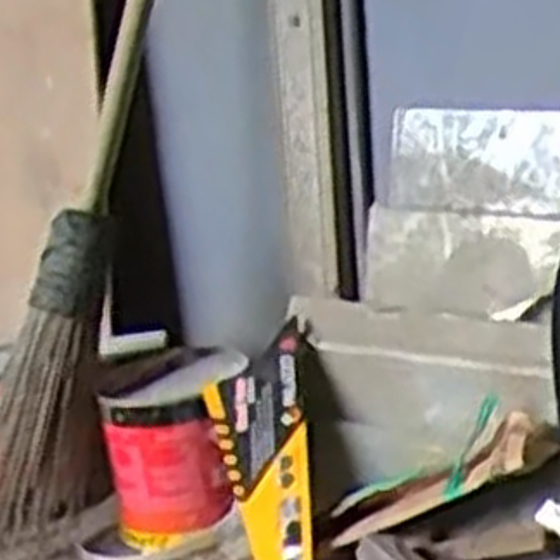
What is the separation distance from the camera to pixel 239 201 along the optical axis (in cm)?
149.7

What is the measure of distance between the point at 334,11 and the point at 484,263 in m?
0.299

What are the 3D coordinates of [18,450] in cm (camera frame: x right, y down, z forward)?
(-24.6, 16.0, 127.8)

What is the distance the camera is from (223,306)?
1.502m

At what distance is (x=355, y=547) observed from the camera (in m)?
1.082

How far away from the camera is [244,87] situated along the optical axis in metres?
1.470

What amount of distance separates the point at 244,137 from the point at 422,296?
35.6 centimetres

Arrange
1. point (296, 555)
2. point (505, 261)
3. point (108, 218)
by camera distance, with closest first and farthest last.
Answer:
1. point (296, 555)
2. point (505, 261)
3. point (108, 218)

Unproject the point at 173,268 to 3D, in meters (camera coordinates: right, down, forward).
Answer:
(-0.119, -0.013, 1.486)

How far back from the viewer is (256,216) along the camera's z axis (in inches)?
59.45

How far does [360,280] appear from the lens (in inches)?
51.33

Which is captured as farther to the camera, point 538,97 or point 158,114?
point 158,114

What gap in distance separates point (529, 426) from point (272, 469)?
0.232m

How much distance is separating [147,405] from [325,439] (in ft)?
0.680

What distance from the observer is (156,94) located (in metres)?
1.404

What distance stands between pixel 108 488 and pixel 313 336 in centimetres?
28.2

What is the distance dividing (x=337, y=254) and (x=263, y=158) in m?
0.215

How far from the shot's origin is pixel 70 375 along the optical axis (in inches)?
51.53

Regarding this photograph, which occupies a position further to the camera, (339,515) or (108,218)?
(108,218)

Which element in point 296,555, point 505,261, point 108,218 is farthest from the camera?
point 108,218

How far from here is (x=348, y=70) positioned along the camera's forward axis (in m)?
1.304

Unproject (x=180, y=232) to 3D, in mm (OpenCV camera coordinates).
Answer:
(-111, -54, 1483)
